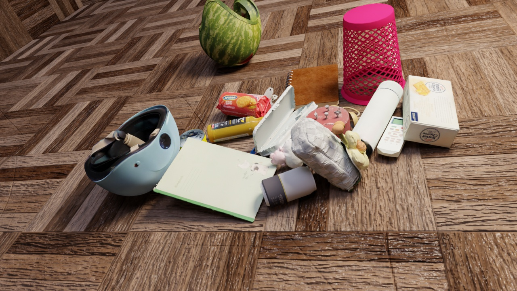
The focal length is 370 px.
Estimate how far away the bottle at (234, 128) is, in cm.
105.4
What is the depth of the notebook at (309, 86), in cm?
116.1
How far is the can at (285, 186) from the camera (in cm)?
81.8
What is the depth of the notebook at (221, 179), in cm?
89.0
